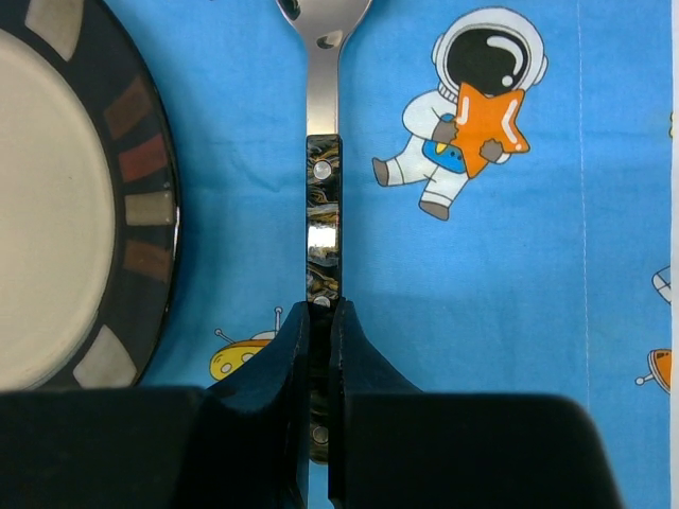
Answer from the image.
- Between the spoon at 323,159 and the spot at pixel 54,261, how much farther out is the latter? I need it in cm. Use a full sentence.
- How much farther the spot at pixel 54,261 is than the spoon at 323,159 from the camera: 2.5 cm.
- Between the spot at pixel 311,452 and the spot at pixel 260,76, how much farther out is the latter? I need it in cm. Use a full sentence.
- How much farther the spot at pixel 260,76 is than the spot at pixel 311,452 from the camera: 2.4 cm.
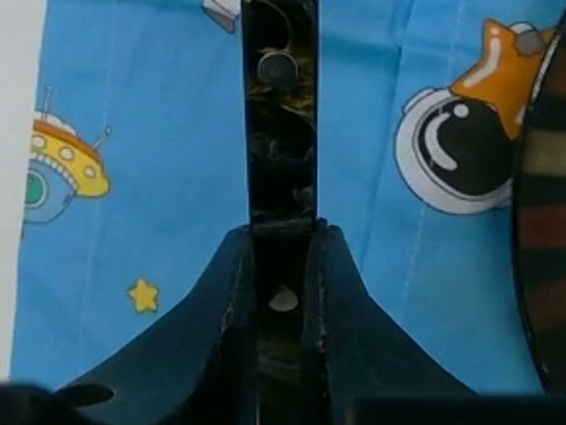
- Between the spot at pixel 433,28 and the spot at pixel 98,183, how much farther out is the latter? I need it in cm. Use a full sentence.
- How much farther the spot at pixel 98,183 is than the spot at pixel 433,28 from the camera: 5.0 cm.
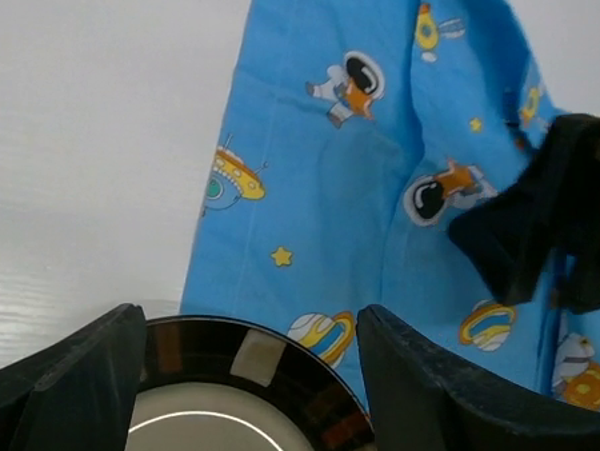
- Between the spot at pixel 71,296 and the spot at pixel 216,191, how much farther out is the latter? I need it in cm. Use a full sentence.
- How much farther the spot at pixel 216,191 is than the spot at pixel 71,296 from the camera: 4.9 cm.
